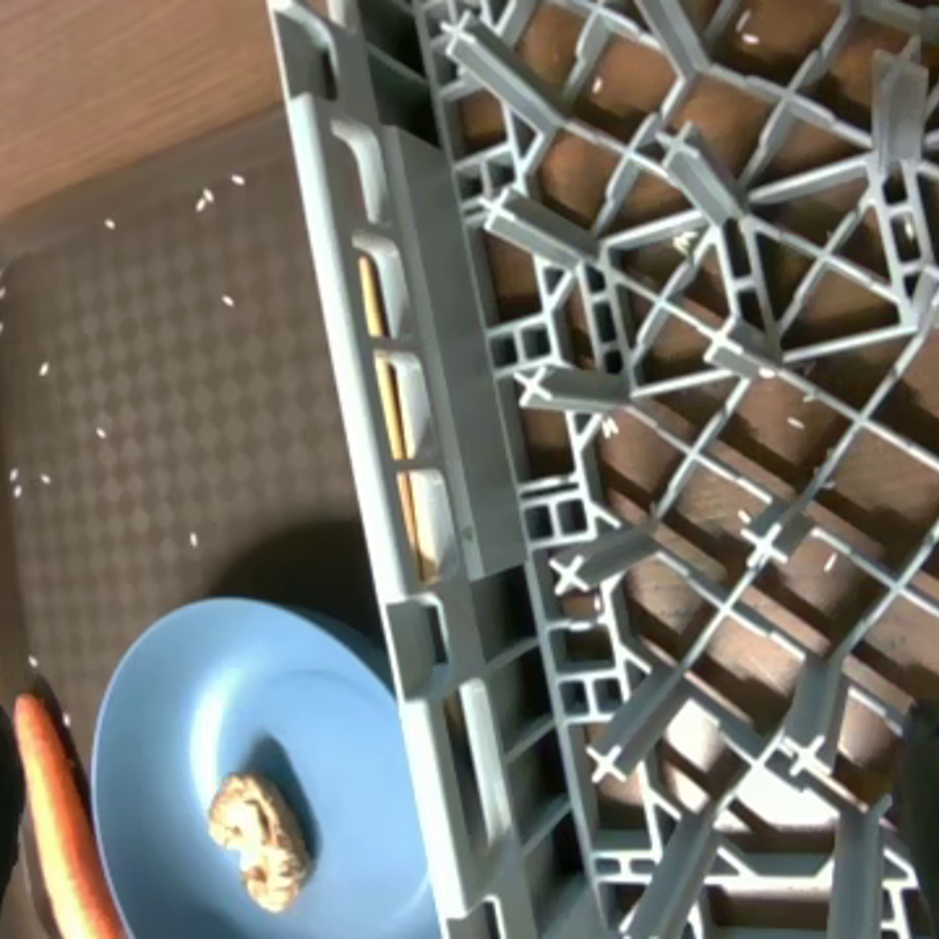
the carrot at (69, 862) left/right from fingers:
left 0.21 m
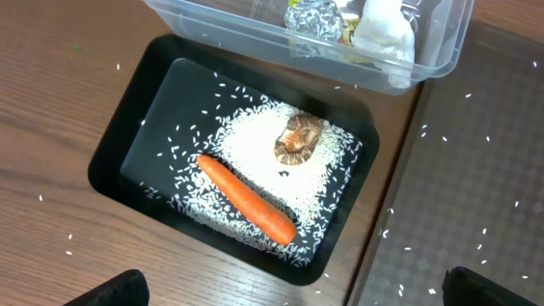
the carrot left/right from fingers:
left 0.04 m
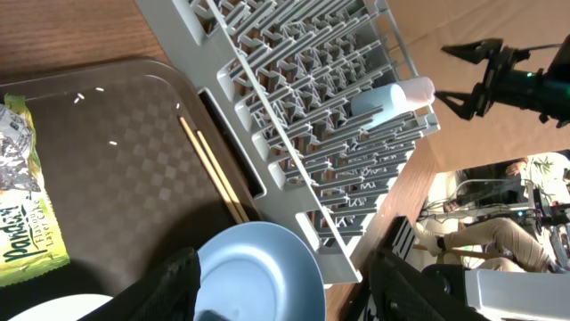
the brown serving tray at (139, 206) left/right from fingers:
left 0.15 m
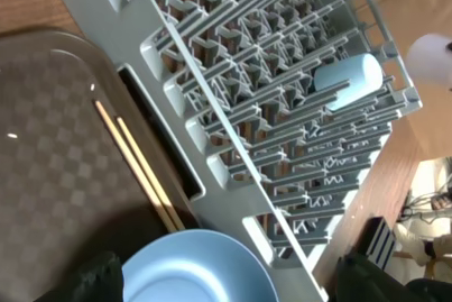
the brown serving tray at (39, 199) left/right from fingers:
left 0.15 m
